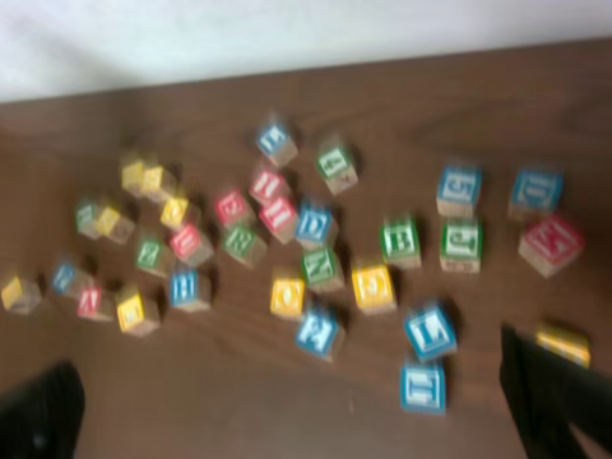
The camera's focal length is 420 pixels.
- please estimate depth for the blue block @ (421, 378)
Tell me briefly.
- The blue block @ (421, 378) appears at a camera distance of 0.301m.
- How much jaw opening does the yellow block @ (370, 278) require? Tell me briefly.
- The real-world width of the yellow block @ (370, 278) is close to 0.029m.
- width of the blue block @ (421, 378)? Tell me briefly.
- A gripper closing on the blue block @ (421, 378) needs an opening of about 0.031m.
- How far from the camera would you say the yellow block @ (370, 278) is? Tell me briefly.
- The yellow block @ (370, 278) has a depth from the camera of 0.346m.
